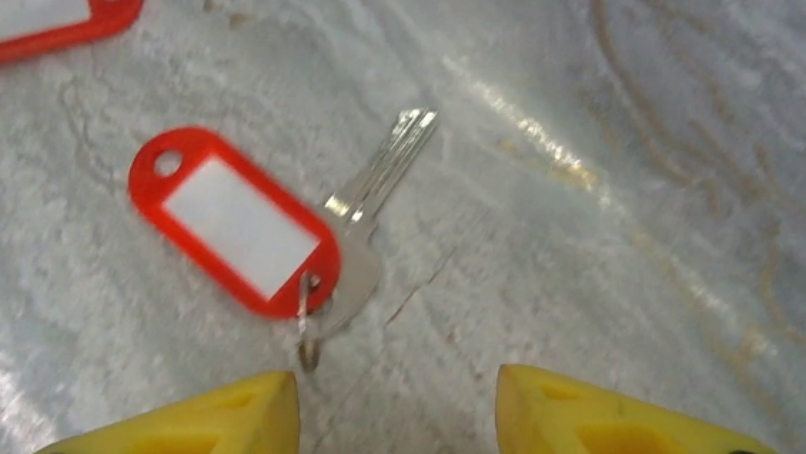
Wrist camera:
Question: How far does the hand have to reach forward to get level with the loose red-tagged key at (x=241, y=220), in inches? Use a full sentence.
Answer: To be level with the loose red-tagged key at (x=241, y=220), the gripper must still advance 1.1 in.

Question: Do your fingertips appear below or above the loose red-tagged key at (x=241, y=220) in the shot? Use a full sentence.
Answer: The fingertips appear below the loose red-tagged key at (x=241, y=220) in the shot.

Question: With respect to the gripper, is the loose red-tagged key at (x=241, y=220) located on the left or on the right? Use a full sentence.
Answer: Horizontally, the loose red-tagged key at (x=241, y=220) is offset from the gripper to the left.

